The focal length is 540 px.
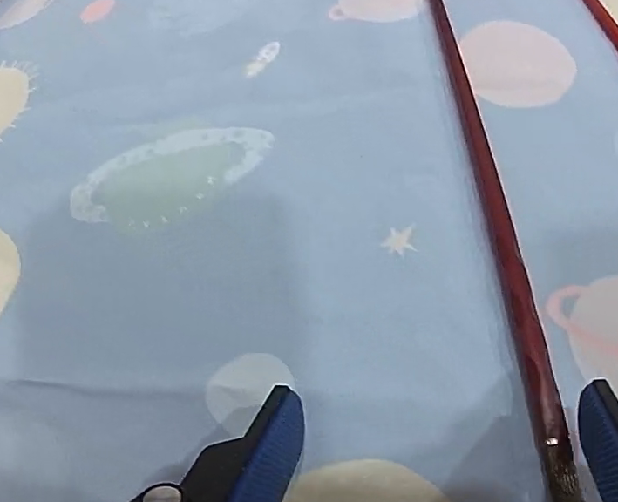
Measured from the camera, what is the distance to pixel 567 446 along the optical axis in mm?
115

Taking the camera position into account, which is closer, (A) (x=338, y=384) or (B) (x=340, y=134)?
(A) (x=338, y=384)

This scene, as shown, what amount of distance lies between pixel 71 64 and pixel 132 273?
123 millimetres

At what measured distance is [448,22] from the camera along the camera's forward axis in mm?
195

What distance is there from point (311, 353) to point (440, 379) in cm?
3.5

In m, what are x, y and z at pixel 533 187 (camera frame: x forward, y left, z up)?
(0.155, -0.069, 0.020)

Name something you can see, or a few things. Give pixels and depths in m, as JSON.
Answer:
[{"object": "darker chopstick", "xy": [489, 207], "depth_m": 0.152}, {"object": "bench", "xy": [105, 50], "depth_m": 0.221}]

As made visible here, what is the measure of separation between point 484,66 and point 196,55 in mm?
115

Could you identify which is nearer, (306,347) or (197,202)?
(306,347)

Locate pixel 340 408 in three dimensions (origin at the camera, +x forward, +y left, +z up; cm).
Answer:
(13.4, -0.7, -4.0)

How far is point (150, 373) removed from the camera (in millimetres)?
146

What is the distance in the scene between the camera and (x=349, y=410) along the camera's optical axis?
13.3 cm

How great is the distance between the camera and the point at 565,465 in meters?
0.11

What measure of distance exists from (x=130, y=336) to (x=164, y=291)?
0.056ft

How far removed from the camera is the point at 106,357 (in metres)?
0.15

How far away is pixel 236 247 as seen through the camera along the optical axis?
16.1 centimetres

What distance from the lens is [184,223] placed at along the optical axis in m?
0.17

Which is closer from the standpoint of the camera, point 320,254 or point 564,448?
point 564,448
